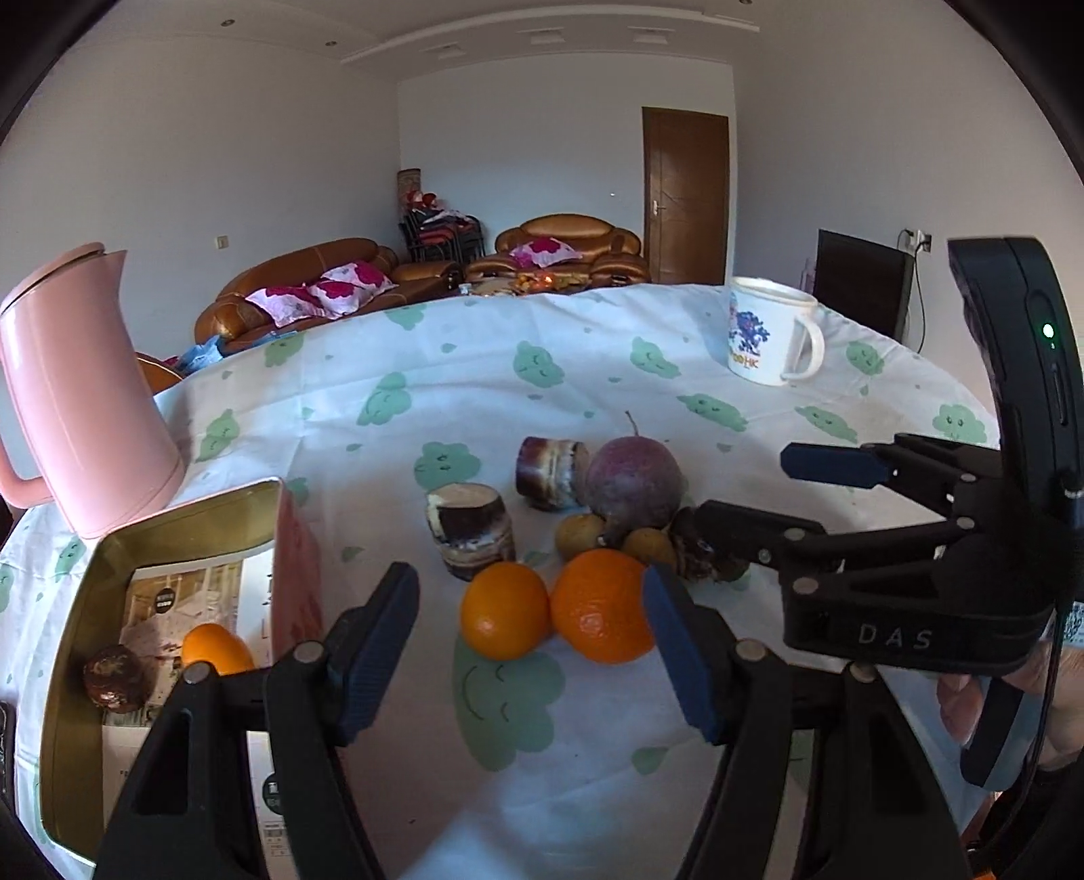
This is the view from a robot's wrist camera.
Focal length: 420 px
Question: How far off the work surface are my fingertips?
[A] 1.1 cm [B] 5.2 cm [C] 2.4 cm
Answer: B

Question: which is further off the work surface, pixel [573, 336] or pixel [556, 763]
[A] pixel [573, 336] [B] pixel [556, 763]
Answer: A

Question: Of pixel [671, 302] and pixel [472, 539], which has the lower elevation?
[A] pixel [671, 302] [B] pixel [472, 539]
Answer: B

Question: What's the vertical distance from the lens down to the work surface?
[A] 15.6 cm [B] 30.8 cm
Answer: A

